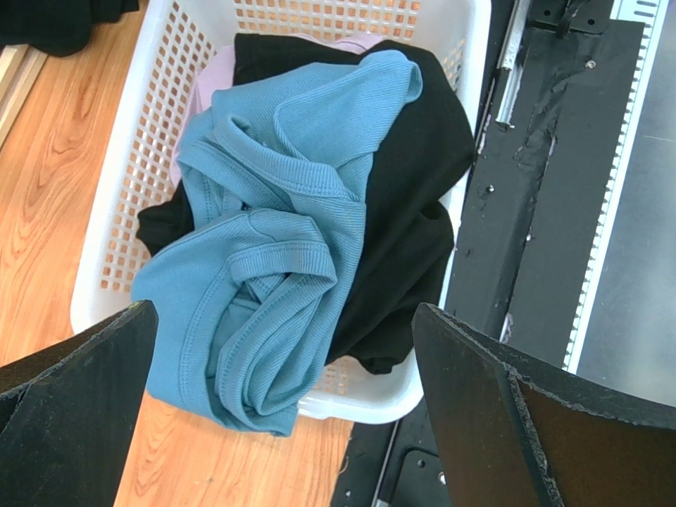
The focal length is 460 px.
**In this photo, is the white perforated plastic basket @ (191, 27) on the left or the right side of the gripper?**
left

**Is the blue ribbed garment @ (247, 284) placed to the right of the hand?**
nope

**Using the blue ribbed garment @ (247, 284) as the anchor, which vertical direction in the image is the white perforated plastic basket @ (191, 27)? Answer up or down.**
up

